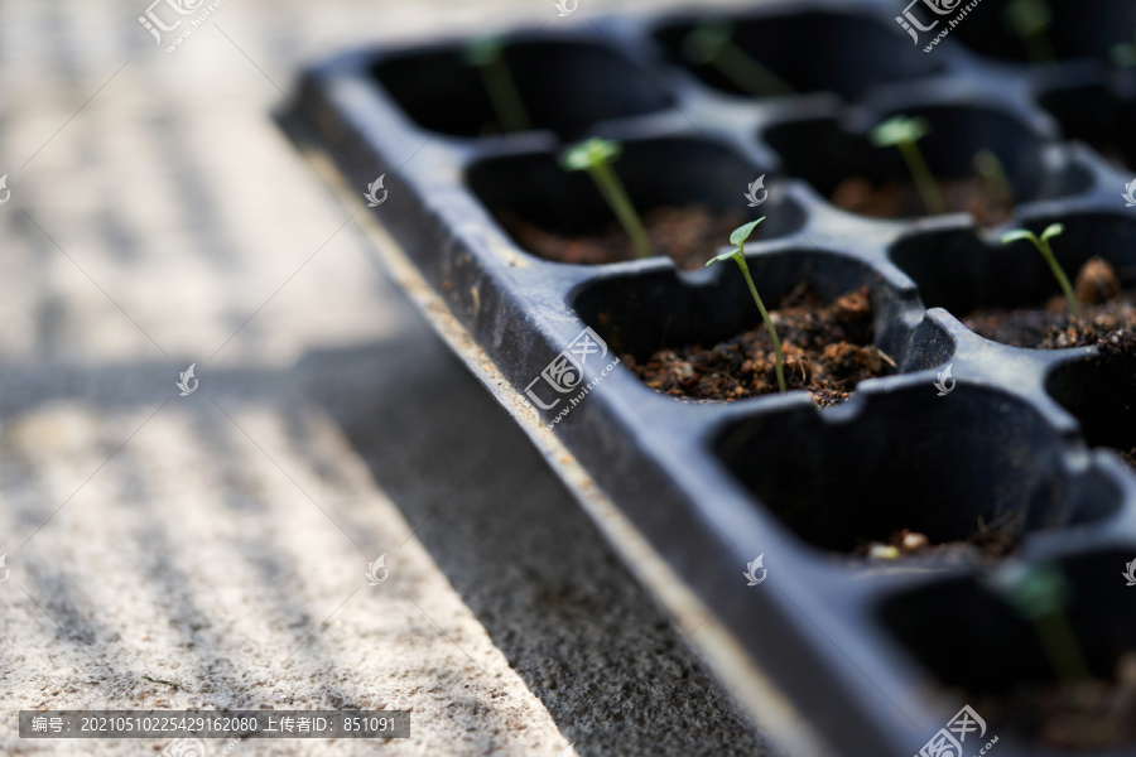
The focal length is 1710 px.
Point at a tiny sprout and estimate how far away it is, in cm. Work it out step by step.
Location: (745, 269)
Edge pixels: (733, 230), (785, 390)
Span in the image = sqrt((785 - 733)^2 + (390 - 230)^2) = 168 px
Real span ≈ 2.2 cm
Depth = focal length * real span / span in the image = 1710 * 2.2 / 168 = 22.4 cm
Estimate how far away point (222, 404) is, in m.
0.285
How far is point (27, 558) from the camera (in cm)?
24.0
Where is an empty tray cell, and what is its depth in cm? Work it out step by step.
Location: (911, 469)
Edge pixels: (722, 462), (1097, 481)
Span in the image = sqrt((1097 - 722)^2 + (481 - 462)^2) = 375 px
Real span ≈ 4.5 cm
Depth = focal length * real span / span in the image = 1710 * 4.5 / 375 = 20.5 cm
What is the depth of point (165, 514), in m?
0.255
